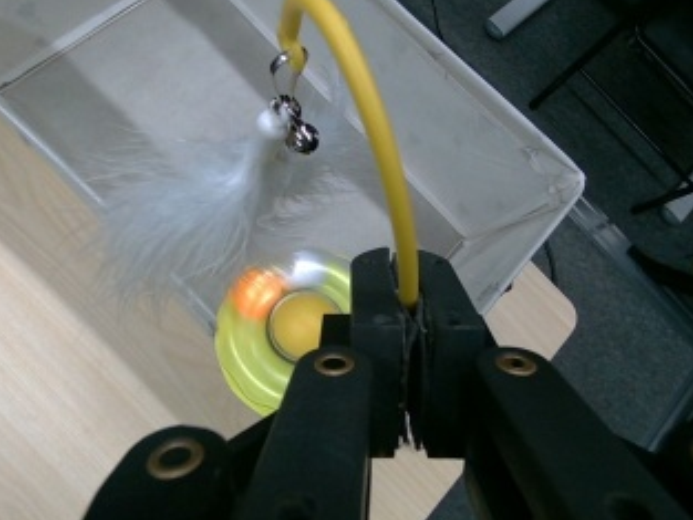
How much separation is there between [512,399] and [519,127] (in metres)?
0.359

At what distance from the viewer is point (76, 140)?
0.488 meters

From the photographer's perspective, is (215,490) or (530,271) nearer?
(215,490)

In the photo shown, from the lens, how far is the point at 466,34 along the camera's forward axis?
1.377 meters

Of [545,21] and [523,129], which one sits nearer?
[523,129]

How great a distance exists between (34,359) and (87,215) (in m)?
0.144

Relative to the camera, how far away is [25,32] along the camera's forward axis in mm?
469

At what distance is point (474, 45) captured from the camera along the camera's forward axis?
1.375 meters

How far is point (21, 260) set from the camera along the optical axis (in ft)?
1.508

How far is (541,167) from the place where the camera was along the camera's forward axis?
1.287ft

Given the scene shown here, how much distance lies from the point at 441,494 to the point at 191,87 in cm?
50.4

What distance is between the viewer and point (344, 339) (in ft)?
0.303

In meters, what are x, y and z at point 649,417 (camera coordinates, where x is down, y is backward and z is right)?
(0.409, -1.233, 0.790)

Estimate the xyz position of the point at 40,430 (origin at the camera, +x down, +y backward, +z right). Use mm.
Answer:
(153, -433, -274)

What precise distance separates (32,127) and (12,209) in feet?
0.281

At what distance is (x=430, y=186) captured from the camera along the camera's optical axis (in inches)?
21.09

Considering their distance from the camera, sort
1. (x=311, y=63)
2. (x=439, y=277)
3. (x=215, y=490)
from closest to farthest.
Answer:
(x=215, y=490), (x=439, y=277), (x=311, y=63)

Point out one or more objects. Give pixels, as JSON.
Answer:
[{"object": "disc", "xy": [266, 335]}]
